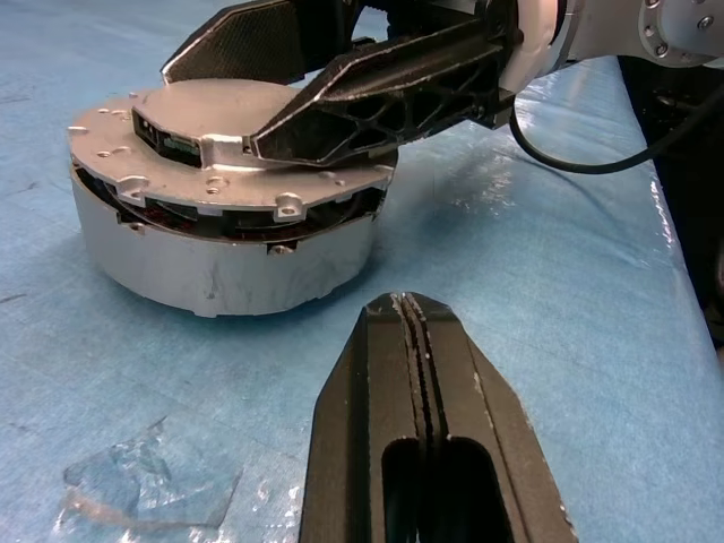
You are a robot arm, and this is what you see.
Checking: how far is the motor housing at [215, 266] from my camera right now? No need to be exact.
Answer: About 110 millimeters.
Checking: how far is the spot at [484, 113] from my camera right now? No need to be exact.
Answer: About 144 millimeters.
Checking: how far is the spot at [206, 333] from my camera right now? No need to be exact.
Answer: About 124 millimeters.
